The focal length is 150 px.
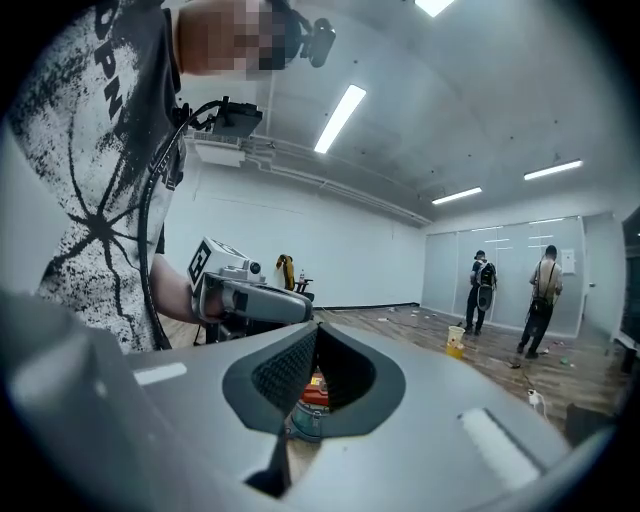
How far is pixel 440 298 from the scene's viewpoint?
3.775 meters

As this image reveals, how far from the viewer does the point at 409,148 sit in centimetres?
227.9

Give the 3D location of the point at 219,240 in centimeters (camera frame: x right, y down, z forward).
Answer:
(-216.2, -23.0, 286.5)

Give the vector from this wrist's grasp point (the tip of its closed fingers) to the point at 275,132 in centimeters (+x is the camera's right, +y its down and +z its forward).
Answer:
(-83.3, -225.2, 220.2)

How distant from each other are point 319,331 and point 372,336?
1.47 inches

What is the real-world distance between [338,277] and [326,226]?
1297 mm

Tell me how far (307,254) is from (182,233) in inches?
113.15

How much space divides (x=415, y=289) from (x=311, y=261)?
3711 mm

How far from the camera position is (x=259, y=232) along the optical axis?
10.370 feet

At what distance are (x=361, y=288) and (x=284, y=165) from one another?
3554 mm

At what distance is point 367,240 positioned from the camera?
4048 millimetres

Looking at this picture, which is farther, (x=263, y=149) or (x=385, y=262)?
(x=385, y=262)

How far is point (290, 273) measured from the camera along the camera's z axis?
3188 millimetres

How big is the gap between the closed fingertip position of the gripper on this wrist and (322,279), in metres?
3.485

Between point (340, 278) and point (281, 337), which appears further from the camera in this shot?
point (340, 278)

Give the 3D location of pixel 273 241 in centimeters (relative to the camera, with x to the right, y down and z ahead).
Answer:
(-104.9, -21.7, 324.9)

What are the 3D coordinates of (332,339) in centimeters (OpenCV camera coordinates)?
(0.8, 5.8, 9.1)

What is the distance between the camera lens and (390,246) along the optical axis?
14.095 feet

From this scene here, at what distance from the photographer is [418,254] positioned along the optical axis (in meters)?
4.673

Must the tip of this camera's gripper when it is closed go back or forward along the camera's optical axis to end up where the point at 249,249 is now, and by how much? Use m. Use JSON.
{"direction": "forward", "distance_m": 2.955}

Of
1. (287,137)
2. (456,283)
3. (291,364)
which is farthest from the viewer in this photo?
(456,283)

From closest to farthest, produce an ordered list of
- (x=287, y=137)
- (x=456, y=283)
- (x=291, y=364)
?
(x=291, y=364)
(x=287, y=137)
(x=456, y=283)

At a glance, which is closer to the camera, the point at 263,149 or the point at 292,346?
the point at 292,346

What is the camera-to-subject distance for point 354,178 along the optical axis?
359.1 centimetres

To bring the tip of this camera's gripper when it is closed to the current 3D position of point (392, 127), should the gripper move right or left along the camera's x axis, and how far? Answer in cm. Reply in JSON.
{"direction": "right", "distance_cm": 119.0}

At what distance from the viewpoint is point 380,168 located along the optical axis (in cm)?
305.8

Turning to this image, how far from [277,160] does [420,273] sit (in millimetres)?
5471
